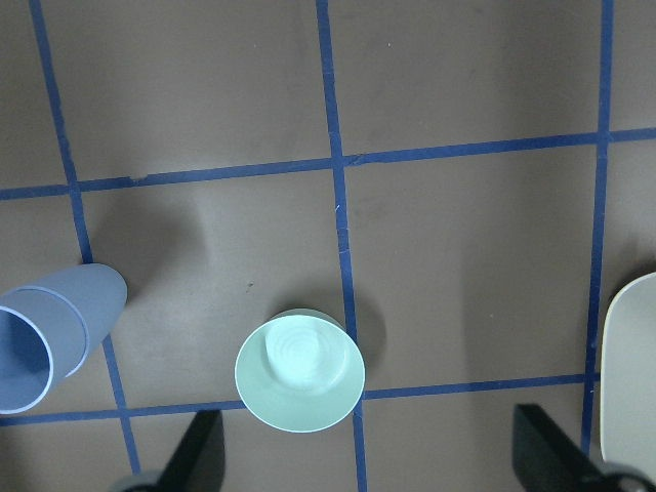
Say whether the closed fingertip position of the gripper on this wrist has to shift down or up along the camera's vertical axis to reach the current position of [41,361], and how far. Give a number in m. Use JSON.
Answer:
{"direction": "down", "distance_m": 0.036}

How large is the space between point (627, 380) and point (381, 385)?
24.5cm

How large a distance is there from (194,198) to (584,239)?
0.366 meters

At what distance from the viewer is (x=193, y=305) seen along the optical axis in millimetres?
469

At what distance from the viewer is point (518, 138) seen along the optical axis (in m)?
0.423

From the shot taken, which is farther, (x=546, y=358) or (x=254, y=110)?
(x=546, y=358)

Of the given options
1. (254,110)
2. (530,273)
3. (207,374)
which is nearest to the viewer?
(254,110)

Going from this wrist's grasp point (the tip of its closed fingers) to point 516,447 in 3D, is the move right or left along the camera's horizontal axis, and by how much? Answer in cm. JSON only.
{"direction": "right", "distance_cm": 4.4}

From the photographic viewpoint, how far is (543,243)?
0.447 meters

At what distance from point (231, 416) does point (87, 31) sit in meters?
0.389

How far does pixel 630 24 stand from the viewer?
398mm

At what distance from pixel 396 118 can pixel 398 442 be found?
0.332 meters

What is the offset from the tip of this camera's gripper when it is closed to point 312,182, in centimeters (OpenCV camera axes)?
(-2.8, -11.5, 27.6)

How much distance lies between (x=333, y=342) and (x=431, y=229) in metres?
0.147

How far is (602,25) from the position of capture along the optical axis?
0.398m

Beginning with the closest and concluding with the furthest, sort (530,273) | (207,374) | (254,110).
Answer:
(254,110)
(530,273)
(207,374)

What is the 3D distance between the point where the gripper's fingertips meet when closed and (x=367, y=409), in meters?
0.354

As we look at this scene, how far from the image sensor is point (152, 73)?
41.4 cm

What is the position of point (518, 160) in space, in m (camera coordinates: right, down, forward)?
(0.169, -0.077, 0.428)

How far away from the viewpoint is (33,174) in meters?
0.438

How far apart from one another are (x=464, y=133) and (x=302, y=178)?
150 millimetres

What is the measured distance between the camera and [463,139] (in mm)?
424

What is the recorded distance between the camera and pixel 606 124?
419 millimetres

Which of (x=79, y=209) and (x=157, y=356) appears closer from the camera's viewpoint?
(x=79, y=209)

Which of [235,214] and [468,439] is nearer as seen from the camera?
[235,214]

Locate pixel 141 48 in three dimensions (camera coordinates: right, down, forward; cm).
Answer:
(-16.1, -16.9, 40.8)

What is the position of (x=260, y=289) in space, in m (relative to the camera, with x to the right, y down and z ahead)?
(-0.067, 0.042, 0.463)
